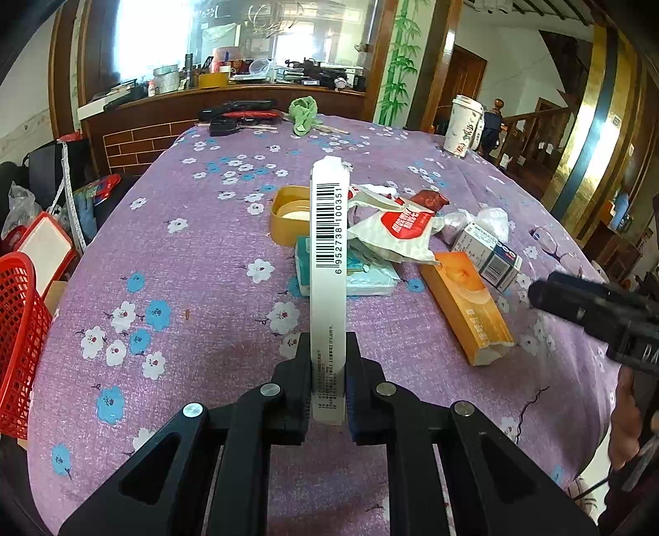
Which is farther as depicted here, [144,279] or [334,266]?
[144,279]

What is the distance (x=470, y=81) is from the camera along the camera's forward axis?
3128 mm

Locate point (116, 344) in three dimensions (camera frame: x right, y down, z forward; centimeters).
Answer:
(-15.0, 5.0, 12.8)

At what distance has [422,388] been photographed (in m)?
0.149

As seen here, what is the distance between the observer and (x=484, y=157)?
243.6cm

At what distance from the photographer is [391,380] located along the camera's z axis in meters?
0.151

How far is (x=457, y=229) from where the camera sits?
0.250 m

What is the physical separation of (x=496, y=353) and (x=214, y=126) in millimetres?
586

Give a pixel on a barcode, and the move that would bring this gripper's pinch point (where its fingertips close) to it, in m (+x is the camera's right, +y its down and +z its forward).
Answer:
[329, 264], offset (0.001, -0.039, -0.036)

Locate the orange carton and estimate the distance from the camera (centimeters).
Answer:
(470, 305), 17.6 centimeters

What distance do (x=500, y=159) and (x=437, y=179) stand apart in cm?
319.2

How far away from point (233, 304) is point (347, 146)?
0.412 metres

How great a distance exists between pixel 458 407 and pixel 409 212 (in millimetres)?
190

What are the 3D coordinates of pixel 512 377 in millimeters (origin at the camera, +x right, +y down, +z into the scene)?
(154, 86, 156)

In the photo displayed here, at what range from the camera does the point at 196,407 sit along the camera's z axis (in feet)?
0.210

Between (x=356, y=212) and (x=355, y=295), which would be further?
(x=356, y=212)

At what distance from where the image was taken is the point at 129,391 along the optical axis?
0.363 feet

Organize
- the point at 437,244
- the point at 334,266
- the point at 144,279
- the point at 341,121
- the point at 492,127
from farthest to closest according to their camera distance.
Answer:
the point at 492,127 → the point at 341,121 → the point at 437,244 → the point at 144,279 → the point at 334,266

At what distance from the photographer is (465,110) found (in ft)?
1.641
